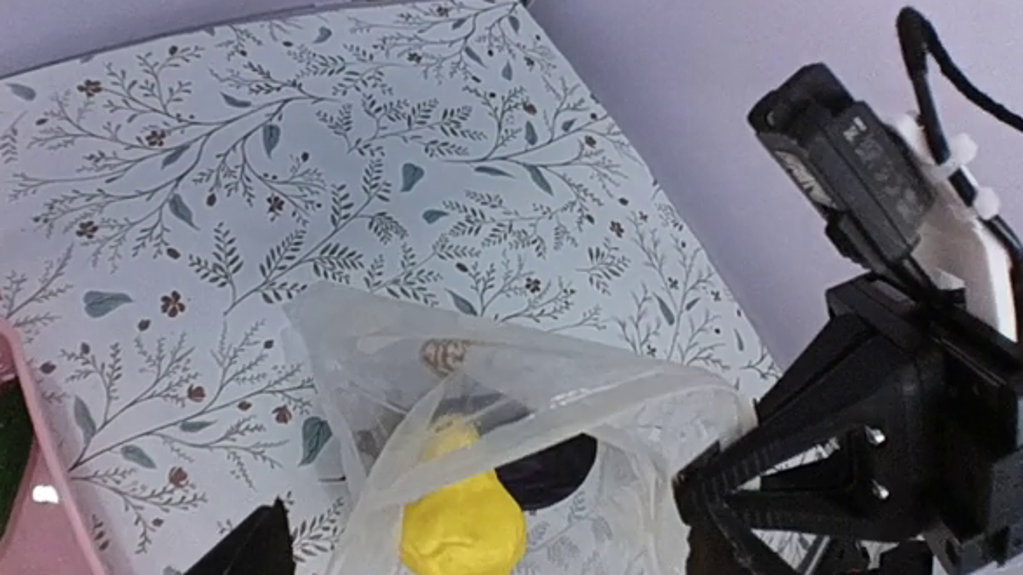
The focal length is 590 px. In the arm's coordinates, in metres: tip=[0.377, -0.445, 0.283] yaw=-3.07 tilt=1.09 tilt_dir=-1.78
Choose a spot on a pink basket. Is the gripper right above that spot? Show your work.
Pink basket: at (16, 352)
Going straight down, the gripper lands at: (273, 554)
Gap right in the image ≈ -0.150 m
Gap up in the image ≈ 0.065 m
Image right, in the arm's axes = (cos(yaw), sin(yaw)) = (cos(-3.07), sin(-3.07)) = (-0.997, -0.072)
Image up, in the arm's axes = (-sin(yaw), cos(yaw)) = (0.072, -0.997)
Move = gap right × image right + gap up × image up = -0.150 × (-0.997, -0.072) + 0.065 × (0.072, -0.997) = (0.154, -0.054) m
New position = tip + move = (0.377, -0.445) + (0.154, -0.054) = (0.531, -0.499) m
Length of the move = √(0.154² + (-0.054)²) = 0.163 m
Lined up (within 0.02 m)? 0.163 ≥ 0.02, so no
